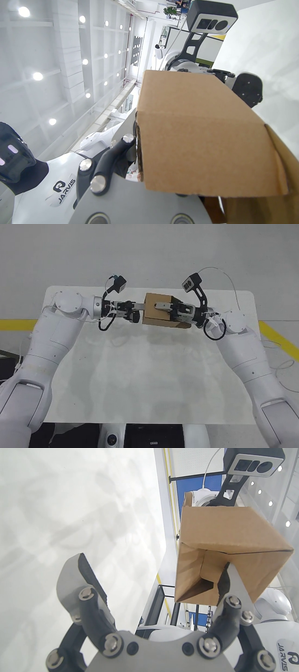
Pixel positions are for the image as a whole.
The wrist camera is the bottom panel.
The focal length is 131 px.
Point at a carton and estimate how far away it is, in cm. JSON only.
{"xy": [230, 538], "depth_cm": 10.3}
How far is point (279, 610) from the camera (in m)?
0.477
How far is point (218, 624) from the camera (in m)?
0.069
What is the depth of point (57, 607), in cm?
18.3
